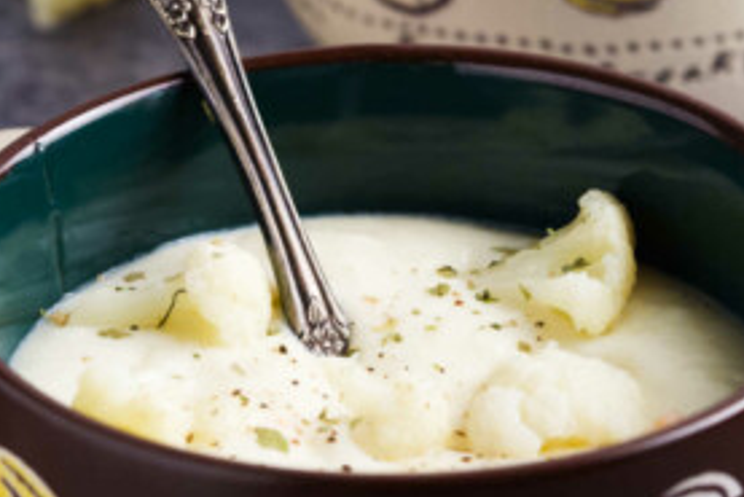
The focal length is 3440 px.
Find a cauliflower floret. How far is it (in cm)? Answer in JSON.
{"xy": [554, 407], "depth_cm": 43.9}
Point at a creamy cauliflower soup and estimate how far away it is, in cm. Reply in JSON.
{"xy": [409, 353], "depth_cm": 46.7}
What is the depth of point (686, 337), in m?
0.474
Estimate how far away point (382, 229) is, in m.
0.504
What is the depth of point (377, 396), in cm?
45.0
